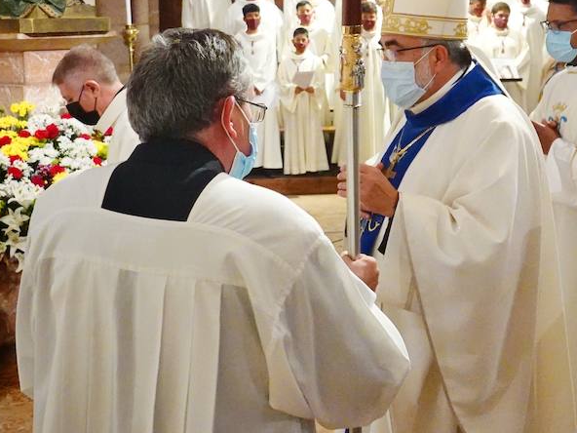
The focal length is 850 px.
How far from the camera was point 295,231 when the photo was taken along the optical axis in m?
1.54

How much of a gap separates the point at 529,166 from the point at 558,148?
3.52 feet

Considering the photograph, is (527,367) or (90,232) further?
(527,367)

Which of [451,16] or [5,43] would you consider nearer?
[451,16]

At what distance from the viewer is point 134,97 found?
1.59 meters

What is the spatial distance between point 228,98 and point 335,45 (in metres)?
8.29

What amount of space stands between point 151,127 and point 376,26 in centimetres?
803

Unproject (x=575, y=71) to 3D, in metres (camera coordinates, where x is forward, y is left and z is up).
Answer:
(3.45, -1.17, 0.59)

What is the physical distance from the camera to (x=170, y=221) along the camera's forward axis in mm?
1559

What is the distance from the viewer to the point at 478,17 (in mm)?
10116

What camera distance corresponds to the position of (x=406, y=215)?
2399 mm

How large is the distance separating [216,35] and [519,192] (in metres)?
1.12

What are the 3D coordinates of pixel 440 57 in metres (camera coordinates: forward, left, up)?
(2.56, -0.46, 0.48)

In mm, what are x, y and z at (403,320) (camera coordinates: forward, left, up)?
(2488, -328, -293)

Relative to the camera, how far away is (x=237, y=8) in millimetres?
9988

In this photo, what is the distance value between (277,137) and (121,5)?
302cm

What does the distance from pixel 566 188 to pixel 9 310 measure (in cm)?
297

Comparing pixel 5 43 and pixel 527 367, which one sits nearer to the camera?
pixel 527 367

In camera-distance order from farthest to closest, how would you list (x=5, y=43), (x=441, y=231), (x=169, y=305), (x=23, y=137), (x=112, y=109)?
(x=5, y=43) → (x=23, y=137) → (x=112, y=109) → (x=441, y=231) → (x=169, y=305)

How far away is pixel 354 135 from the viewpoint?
208cm

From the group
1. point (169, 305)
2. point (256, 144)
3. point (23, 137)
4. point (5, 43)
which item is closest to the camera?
point (169, 305)

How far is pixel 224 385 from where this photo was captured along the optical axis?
64.7 inches

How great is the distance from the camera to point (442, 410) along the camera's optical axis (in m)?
2.50
